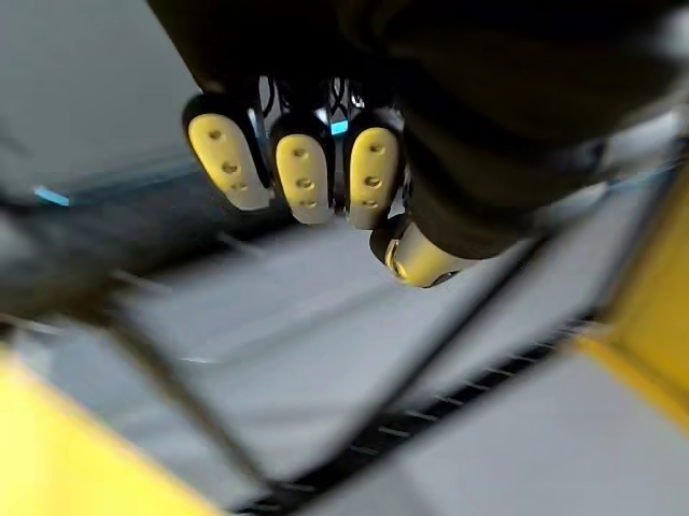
What's the straight distance from pixel (126,433) over to pixel (403,201), in centimetres?
Answer: 35.1 cm
Camera-to-pixel (167,67) range, in centimetres?
Answer: 22.2 cm
Estimate the distance between the camera and pixel (194,346). Measure in centimetres.
Answer: 32.8 cm
